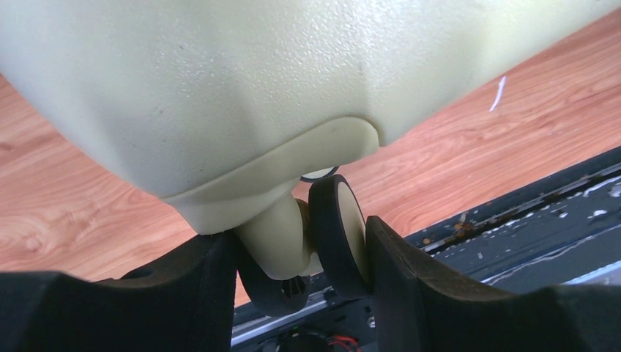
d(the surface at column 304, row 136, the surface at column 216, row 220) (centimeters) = 4
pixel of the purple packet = purple packet not visible
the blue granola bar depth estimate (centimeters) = not in view
